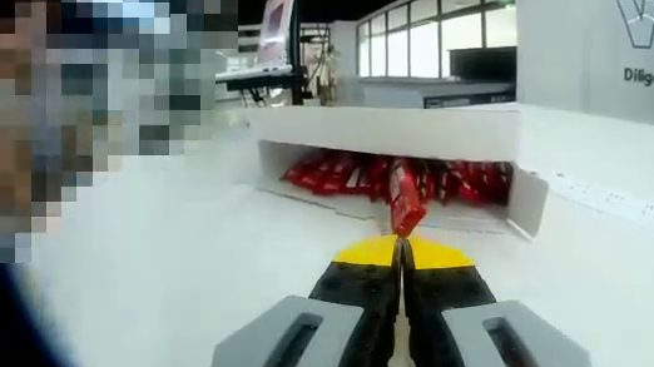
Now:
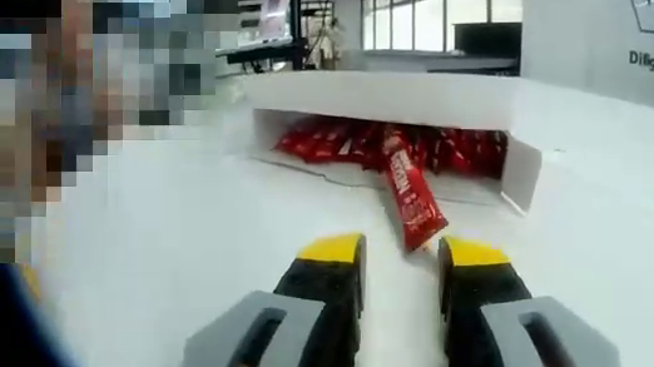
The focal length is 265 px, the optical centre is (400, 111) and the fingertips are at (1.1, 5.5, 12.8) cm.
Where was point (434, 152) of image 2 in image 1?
[441, 183]
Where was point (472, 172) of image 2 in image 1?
[479, 201]
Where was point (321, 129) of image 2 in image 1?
[327, 162]
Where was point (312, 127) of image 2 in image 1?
[319, 159]
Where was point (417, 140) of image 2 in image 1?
[424, 173]
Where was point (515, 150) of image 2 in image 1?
[520, 179]
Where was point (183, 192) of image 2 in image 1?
[190, 221]
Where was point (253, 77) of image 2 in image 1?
[254, 106]
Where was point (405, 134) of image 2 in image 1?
[411, 167]
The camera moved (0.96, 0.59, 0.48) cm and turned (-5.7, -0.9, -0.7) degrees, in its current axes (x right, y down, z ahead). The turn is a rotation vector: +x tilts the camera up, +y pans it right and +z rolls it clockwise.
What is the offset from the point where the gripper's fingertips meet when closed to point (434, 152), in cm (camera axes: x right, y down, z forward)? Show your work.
In image 1: (441, 183)
Lens distortion: too large to triangulate
Depth by eye ≈ 21.6 cm
Right of the camera = (x - centre x) * depth / focal length = (434 - 400) * 21.6 / 265 = 2.8 cm
Down from the camera = (y - centre y) * depth / focal length = (152 - 111) * 21.6 / 265 = 3.3 cm
From the fingertips = (right, down, depth) - fingertips = (2.8, 3.3, 21.6) - (1.1, 5.5, 12.8) = (1.7, -2.2, 8.8) cm
Between the fingers? no
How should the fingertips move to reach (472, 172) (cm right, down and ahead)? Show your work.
In image 1: (479, 201)
Lens distortion: small
Corrected for the turn = (479, 201) rotated by (5.7, 0.9, 0.7) degrees = (480, 174)
Disparity in x = 480 - 472 = 8 px, too small to triangulate
Depth by eye ≈ 20.4 cm
Right of the camera ≈ 5.8 cm
Down from the camera ≈ 4.9 cm
From the fingertips = (right, down, depth) - fingertips = (5.8, 4.9, 20.4) - (1.1, 5.5, 12.8) = (4.7, -0.6, 7.6) cm
Between the fingers? no
